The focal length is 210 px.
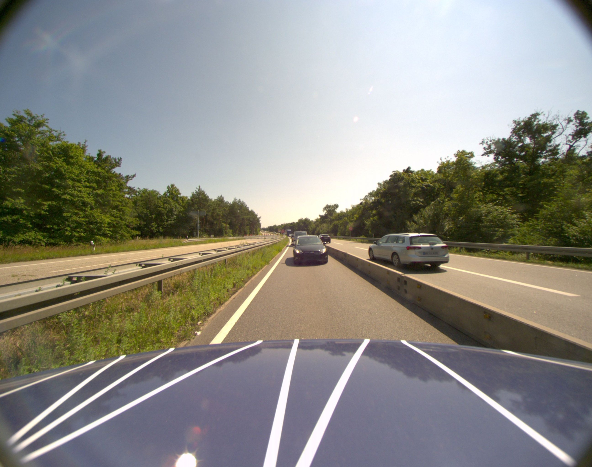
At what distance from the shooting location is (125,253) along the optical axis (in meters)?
16.7

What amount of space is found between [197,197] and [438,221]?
191 ft

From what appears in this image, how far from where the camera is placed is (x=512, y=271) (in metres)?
8.17

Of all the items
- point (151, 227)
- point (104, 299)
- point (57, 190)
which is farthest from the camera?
point (151, 227)

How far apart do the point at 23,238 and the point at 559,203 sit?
3562cm

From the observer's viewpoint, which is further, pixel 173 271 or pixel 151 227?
pixel 151 227

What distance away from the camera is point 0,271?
877 centimetres

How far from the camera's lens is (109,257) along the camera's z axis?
1382cm

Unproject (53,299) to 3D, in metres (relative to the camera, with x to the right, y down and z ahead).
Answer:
(-3.34, 0.87, 2.85)

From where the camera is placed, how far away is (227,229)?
7543 cm

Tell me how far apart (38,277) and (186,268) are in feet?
21.6

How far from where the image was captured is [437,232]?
20.5 meters

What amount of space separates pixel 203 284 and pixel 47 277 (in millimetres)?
5909

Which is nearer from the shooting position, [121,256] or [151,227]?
[121,256]

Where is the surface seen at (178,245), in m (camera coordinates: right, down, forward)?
(-14.35, 1.18, 25.21)

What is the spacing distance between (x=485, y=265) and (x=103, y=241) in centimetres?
2797

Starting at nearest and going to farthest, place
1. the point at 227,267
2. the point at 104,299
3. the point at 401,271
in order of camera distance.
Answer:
the point at 104,299
the point at 227,267
the point at 401,271

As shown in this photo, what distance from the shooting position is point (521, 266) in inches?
355

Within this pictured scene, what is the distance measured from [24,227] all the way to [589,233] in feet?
112

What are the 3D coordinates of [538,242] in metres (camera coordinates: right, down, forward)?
(13.98, 0.39, 12.05)

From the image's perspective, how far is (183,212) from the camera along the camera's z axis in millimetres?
61429

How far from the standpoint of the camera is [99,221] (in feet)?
61.5

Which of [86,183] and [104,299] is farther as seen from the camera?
[86,183]
